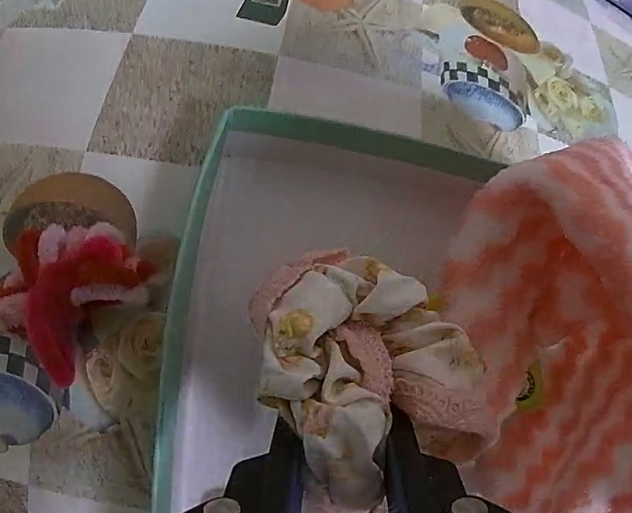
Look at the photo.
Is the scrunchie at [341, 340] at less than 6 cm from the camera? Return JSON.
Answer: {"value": false}
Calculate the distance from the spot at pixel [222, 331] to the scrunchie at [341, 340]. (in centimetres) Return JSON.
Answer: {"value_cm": 5.9}
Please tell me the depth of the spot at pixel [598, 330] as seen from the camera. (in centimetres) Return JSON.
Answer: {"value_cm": 11.9}
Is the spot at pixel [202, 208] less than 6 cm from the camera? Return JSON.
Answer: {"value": false}
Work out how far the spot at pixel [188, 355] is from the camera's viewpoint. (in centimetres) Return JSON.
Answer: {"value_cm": 14.9}
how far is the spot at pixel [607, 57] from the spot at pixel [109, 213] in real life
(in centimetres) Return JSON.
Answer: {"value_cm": 31.7}
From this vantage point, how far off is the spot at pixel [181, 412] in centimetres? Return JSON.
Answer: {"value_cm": 14.4}
